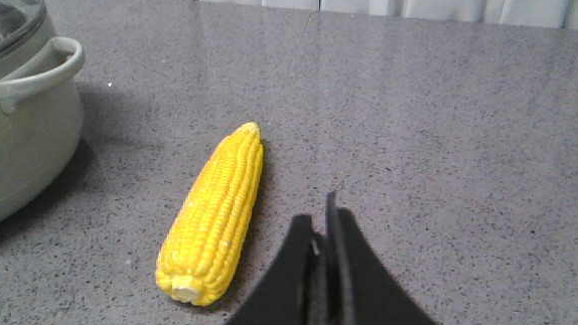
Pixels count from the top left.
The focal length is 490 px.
How far do the arm's fingertips sit from the corn?
About 23.9 cm from the corn.
